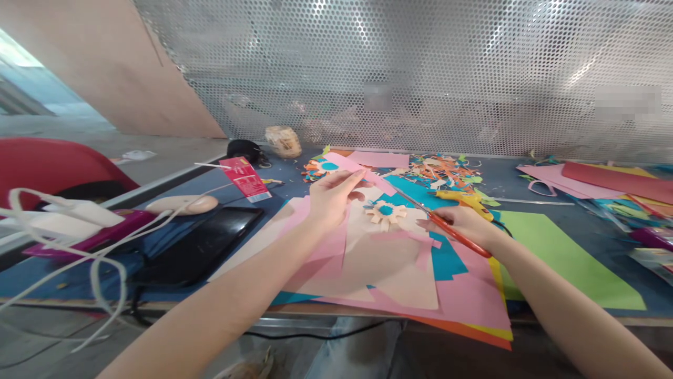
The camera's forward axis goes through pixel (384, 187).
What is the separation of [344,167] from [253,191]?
23.3cm

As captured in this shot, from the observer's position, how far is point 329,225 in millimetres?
216

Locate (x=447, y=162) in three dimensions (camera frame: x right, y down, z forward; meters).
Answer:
(0.211, -0.111, 0.561)

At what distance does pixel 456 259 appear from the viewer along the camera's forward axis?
260 millimetres

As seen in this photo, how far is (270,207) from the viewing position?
343mm

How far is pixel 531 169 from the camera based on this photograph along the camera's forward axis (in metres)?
0.585

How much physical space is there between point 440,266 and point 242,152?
617mm

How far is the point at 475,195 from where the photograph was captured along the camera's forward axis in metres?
0.392

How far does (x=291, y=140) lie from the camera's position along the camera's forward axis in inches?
20.37

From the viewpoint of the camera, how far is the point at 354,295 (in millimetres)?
210

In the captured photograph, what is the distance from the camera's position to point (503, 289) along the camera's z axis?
0.228 metres

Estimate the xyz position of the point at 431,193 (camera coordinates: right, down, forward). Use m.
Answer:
(0.116, 0.021, 0.407)

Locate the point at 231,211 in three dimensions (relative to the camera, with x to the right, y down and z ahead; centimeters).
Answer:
(-29.6, 6.0, 32.2)

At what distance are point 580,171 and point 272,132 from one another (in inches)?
40.89

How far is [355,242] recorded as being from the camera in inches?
10.93

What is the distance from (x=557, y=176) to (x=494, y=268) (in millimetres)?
536

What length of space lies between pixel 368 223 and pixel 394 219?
0.166 ft

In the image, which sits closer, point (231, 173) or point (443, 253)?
point (443, 253)

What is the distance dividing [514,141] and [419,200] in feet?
1.754
